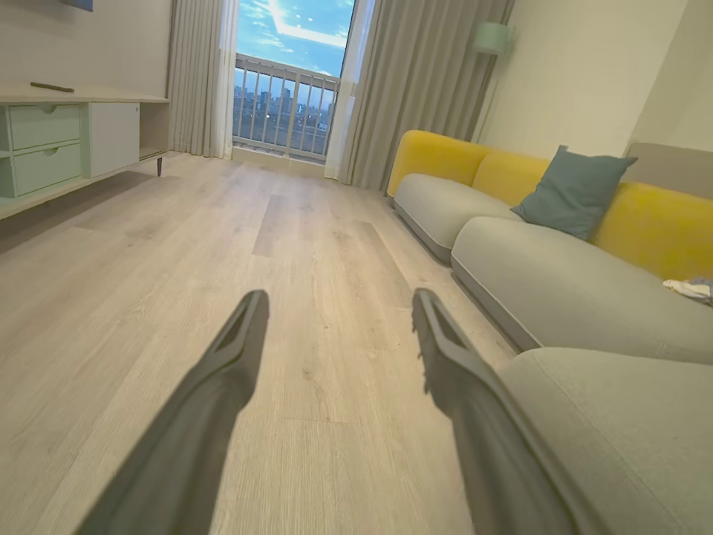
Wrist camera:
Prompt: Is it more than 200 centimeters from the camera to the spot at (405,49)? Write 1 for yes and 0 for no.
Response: 1

